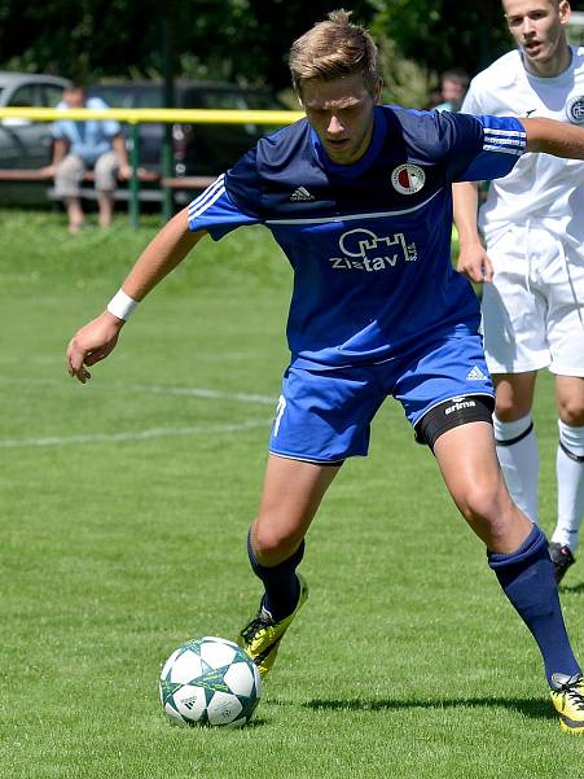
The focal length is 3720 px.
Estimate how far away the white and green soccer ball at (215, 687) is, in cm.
1090.6
